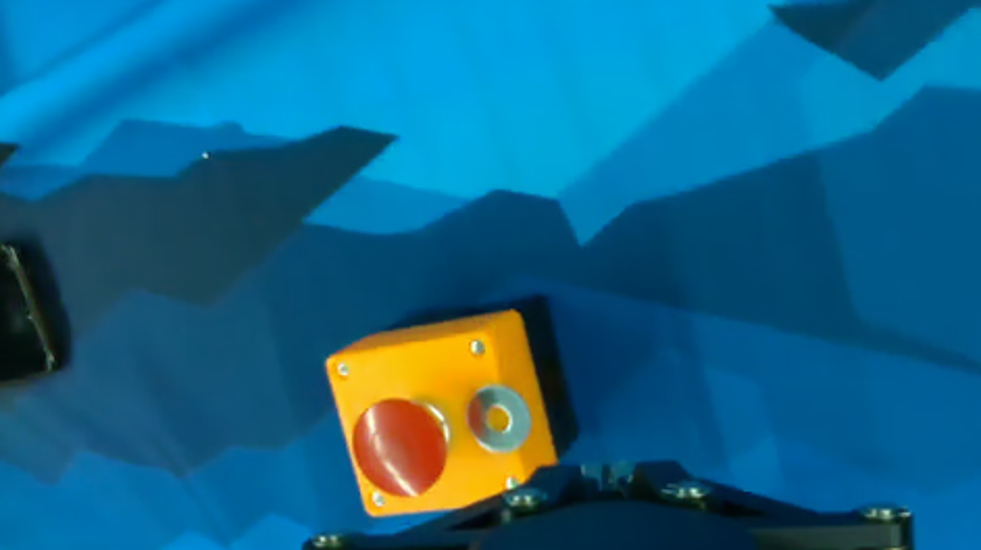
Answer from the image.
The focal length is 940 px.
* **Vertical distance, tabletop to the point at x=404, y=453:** 8.4 cm
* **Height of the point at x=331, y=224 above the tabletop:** 0.0 cm
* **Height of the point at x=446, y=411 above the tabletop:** 6.7 cm
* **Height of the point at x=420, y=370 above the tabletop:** 6.5 cm
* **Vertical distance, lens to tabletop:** 39.3 cm
